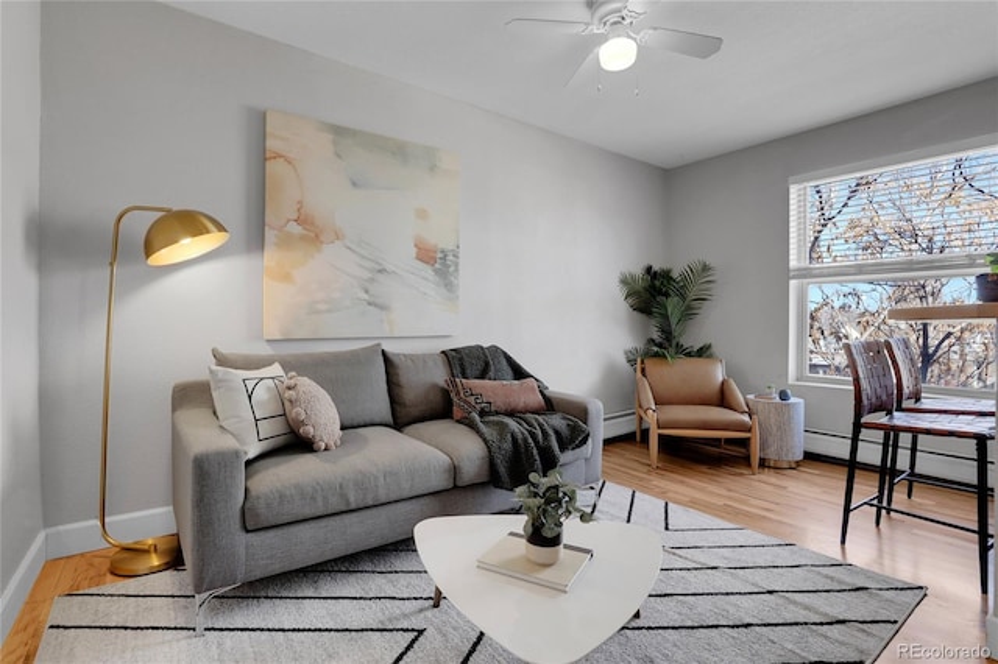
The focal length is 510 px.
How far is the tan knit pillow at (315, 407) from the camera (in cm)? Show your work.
Endpoints: (290, 372), (329, 450)
Real size ≈ 38.7 cm
Size in the image = √((329 - 290)² + (450 - 372)²) = 87 px
Depth = focal length × real size / size in the image = 510 × 38.7 / 87 = 226.9 cm
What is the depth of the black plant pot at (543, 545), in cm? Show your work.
Endpoints: (524, 547), (561, 547)
Real size ≈ 10.7 cm
Size in the image = 561 - 524 = 37 px
Depth = focal length × real size / size in the image = 510 × 10.7 / 37 = 147.5 cm
